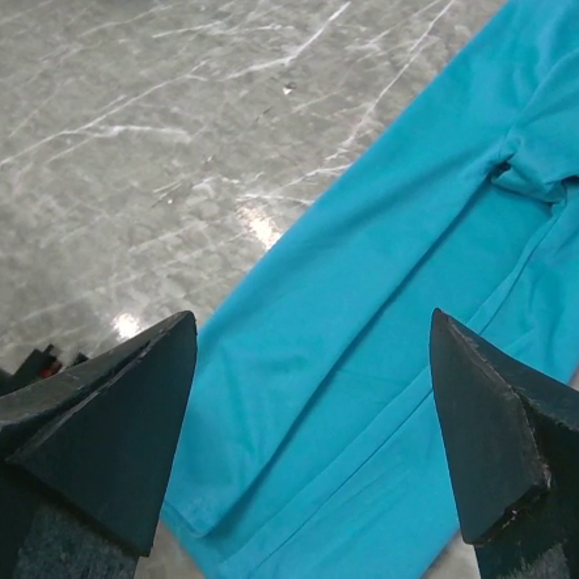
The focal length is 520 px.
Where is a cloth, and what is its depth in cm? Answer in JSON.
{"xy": [552, 156], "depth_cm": 40.7}
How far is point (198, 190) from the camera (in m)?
0.485
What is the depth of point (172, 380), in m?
0.127
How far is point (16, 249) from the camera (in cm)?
50.3
